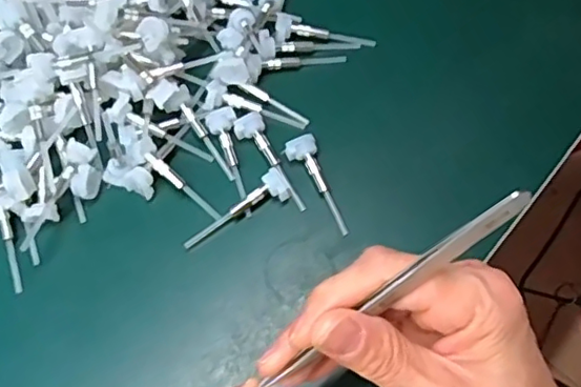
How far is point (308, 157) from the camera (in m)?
0.360
